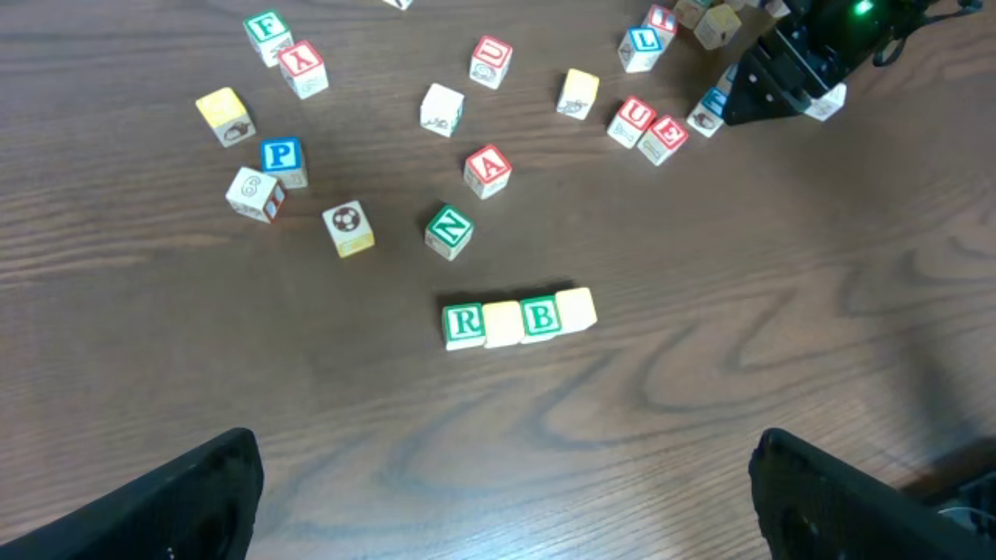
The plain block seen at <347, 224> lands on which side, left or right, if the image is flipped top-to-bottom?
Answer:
left
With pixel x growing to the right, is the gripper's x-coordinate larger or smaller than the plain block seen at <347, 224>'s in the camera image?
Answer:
larger
